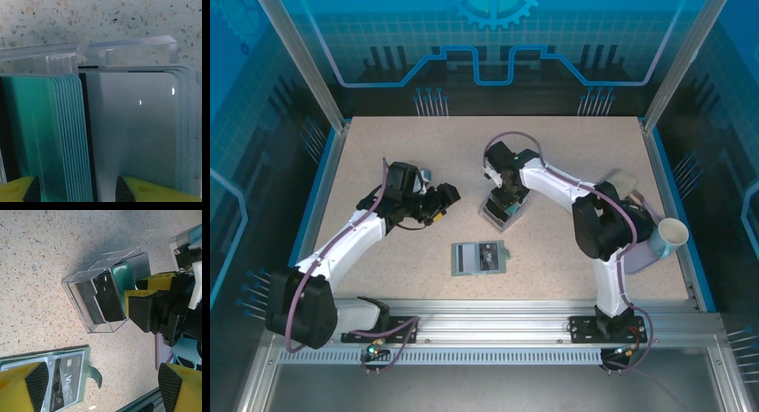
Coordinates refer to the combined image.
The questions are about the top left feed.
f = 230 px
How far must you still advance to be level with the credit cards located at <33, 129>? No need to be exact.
~0.01 m.
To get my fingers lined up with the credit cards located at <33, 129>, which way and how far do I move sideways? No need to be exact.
0.02 m left.
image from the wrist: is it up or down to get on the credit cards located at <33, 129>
Up.
